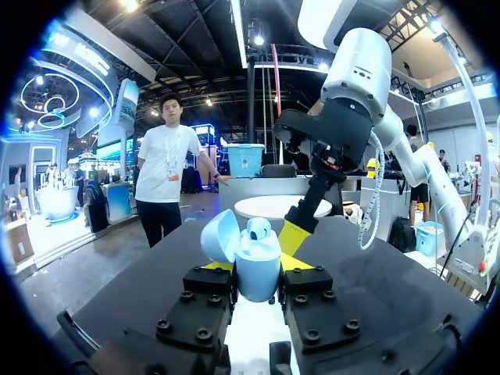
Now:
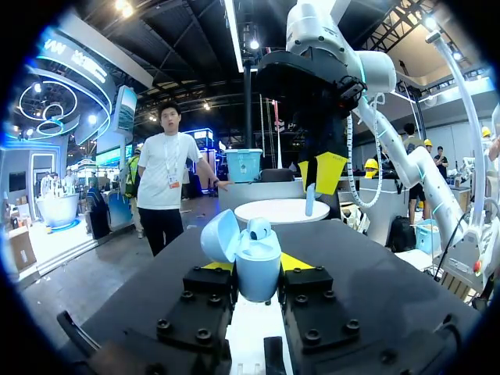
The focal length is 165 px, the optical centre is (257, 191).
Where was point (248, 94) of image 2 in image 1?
[252, 90]
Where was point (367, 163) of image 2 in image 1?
[369, 163]
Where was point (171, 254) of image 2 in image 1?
[169, 249]
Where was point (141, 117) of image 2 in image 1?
[143, 112]
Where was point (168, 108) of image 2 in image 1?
[170, 100]
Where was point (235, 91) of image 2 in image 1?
[238, 87]
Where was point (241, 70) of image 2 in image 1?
[244, 66]
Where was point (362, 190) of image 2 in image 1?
[364, 189]
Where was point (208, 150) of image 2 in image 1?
[209, 146]
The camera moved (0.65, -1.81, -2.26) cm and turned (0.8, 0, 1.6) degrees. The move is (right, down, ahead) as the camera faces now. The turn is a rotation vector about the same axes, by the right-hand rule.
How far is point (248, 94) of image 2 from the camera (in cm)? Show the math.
Same point in image 1: (252, 90)
Lens distortion: too large to triangulate
Estimated depth ~ 272.0 cm
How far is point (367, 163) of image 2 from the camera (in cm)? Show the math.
Same point in image 1: (369, 163)
Lens distortion: too large to triangulate
Estimated depth ~ 180.8 cm
